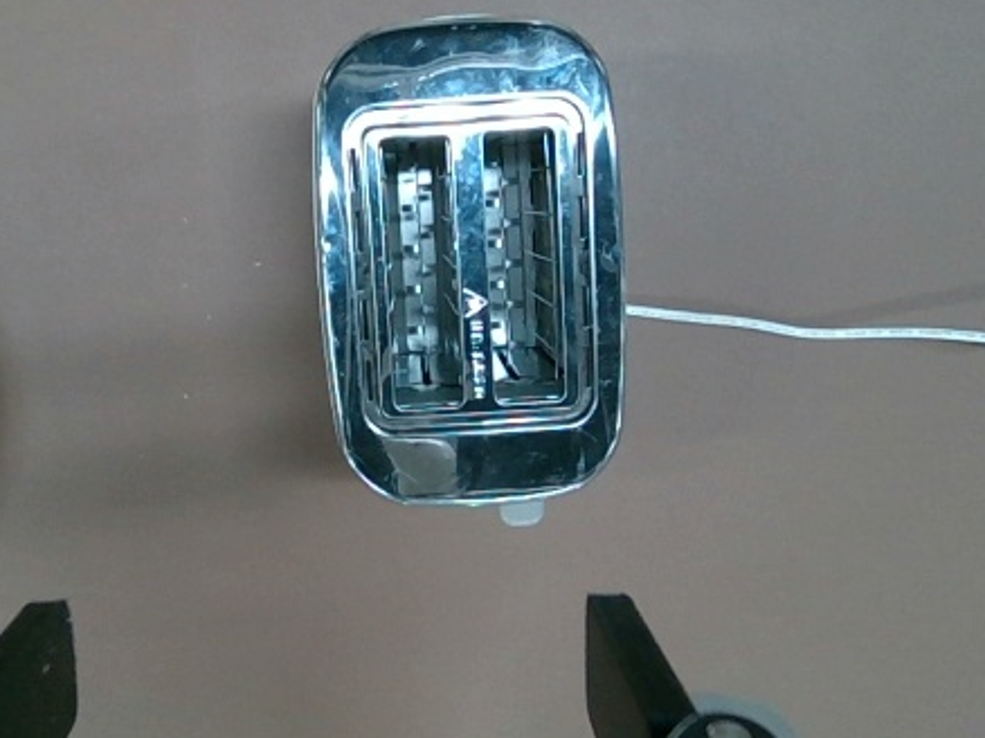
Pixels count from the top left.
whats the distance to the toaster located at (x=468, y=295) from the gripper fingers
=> ~0.286 m
